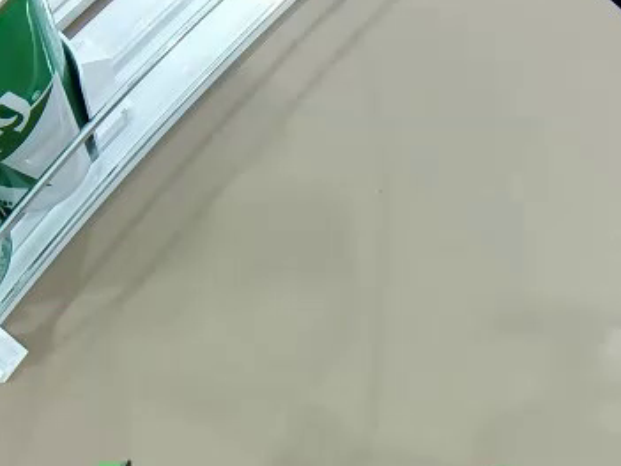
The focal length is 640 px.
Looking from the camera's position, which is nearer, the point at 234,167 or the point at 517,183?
the point at 234,167

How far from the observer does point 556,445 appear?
0.271m

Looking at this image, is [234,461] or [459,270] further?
[459,270]

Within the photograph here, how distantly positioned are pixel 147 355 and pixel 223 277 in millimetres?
46

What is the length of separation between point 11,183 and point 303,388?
142 millimetres

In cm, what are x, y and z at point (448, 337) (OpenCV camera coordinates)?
(6.1, 4.6, 27.5)

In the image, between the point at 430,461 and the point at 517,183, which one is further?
the point at 517,183

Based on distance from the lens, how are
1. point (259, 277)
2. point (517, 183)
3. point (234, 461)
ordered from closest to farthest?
point (234, 461) → point (259, 277) → point (517, 183)

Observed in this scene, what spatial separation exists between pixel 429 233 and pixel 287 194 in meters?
0.066

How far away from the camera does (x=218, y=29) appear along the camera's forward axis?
29.1 centimetres

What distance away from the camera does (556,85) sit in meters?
0.321

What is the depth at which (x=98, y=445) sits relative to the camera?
0.240 metres

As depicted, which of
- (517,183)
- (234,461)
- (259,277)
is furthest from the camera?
(517,183)

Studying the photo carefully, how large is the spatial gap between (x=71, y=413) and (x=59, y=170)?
99mm

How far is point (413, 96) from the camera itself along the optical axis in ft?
0.994

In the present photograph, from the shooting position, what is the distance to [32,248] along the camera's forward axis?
252mm

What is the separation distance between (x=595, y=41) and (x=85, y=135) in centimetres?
28.4

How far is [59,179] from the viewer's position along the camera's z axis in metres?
0.237

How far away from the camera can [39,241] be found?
25.3cm

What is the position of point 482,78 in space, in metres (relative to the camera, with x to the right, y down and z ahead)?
(0.088, -0.080, 0.313)

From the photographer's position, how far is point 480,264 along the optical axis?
0.941 ft

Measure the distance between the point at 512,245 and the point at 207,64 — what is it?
16.5cm

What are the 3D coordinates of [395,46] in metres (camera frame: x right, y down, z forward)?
(0.042, -0.093, 0.309)
